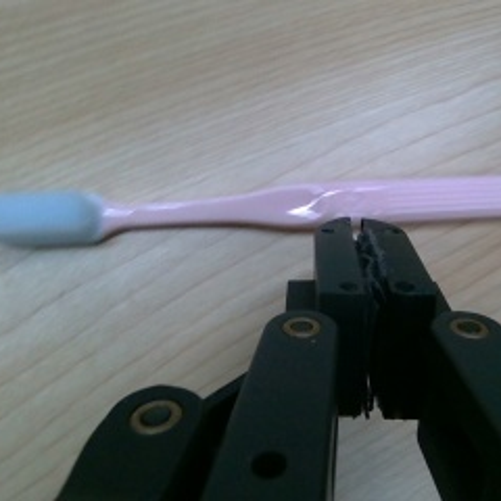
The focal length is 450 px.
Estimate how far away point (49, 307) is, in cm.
11.4
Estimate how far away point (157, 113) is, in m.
0.127
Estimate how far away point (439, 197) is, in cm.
13.6
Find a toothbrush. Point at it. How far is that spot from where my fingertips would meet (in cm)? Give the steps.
Where the fingertips would meet: at (351, 258), depth ~ 11.2 cm
Toothbrush: at (32, 218), depth ~ 11.2 cm
Forward = object depth - fingertip depth = 11.2 - 11.2 = 0.0 cm
Right of the fingertips ~ -7.9 cm
Down from the fingertips ~ -1.0 cm
Straight-line distance = sqrt(forward**2 + right**2 + down**2) = sqrt(0.0**2 + (-7.9)**2 + (-1.0)**2) = 8.0 cm
